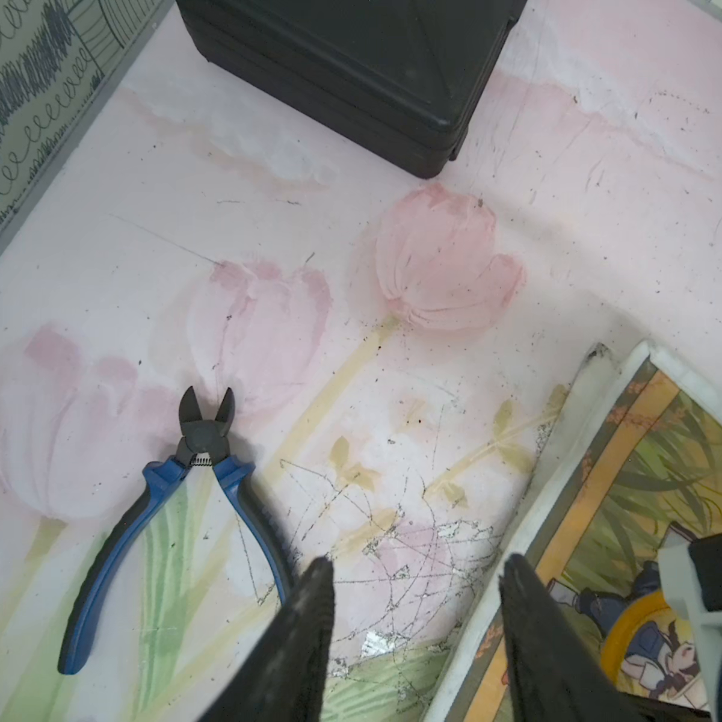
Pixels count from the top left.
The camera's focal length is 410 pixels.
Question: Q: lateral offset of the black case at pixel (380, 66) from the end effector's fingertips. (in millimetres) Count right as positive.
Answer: -22

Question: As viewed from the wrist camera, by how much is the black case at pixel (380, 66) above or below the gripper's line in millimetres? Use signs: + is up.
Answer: +120

